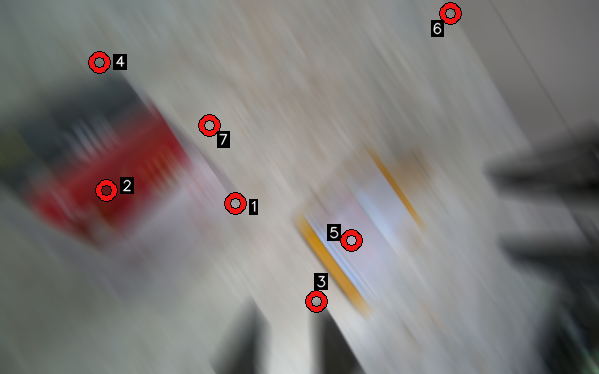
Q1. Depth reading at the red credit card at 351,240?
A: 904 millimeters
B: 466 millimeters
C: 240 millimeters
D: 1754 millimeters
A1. C

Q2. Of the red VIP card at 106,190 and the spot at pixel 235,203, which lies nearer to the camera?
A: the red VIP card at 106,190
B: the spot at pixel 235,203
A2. A

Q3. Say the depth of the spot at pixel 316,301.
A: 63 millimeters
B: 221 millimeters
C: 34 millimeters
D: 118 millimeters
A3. B

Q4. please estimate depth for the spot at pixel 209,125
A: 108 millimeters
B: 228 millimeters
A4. B

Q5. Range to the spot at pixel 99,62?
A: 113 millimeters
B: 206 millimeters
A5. B

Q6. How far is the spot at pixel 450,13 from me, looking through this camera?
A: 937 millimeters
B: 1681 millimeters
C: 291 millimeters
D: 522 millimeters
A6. D

